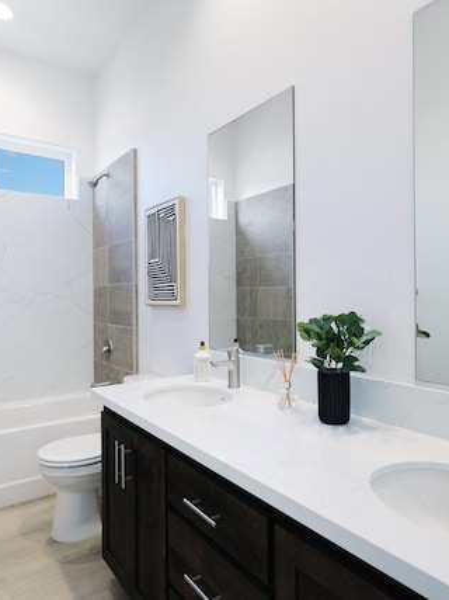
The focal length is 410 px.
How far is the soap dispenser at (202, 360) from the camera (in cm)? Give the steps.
Edges: (203, 340), (202, 381)
Real size ≈ 19.2 cm
Size in the image = √((203 − 202)² + (381 − 340)²) = 41 px
Depth = focal length × real size / size in the image = 410 × 19.2 / 41 = 192.0 cm
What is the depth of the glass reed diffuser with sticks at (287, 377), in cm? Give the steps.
Edges: (282, 350), (282, 409)
Real size ≈ 21.3 cm
Size in the image = 409 − 350 = 59 px
Depth = focal length × real size / size in the image = 410 × 21.3 / 59 = 148.0 cm
